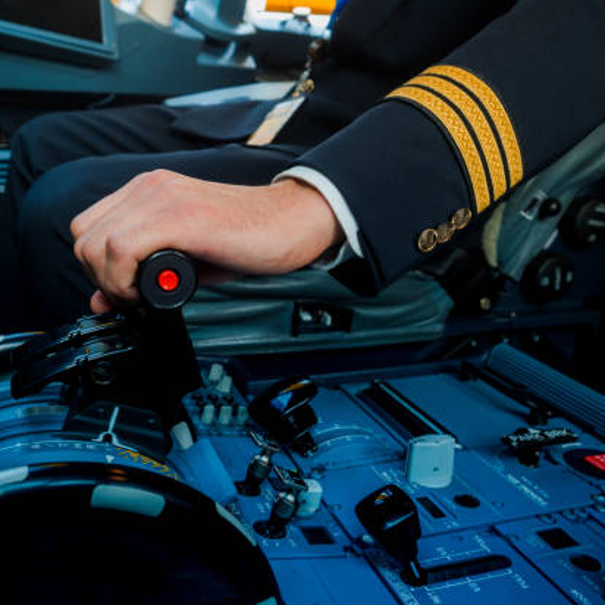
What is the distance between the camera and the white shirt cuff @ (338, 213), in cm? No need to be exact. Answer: That's 54 cm.
